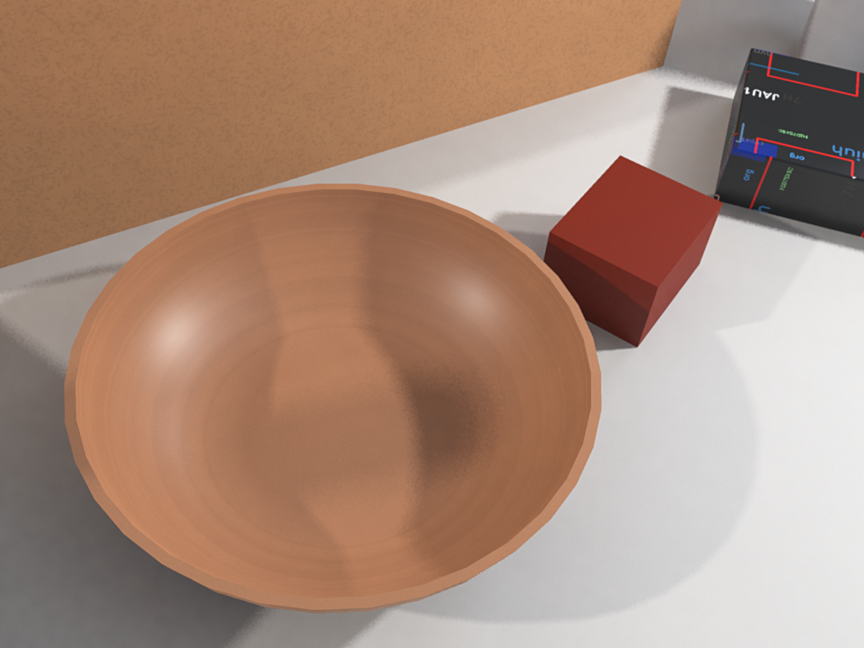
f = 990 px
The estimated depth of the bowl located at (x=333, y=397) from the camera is 32.2cm.
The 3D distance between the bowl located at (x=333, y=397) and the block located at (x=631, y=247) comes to 11.2cm.
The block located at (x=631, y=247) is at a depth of 33.7cm.
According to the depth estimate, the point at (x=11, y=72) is 30.5cm from the camera.
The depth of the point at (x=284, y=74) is 35.7cm.
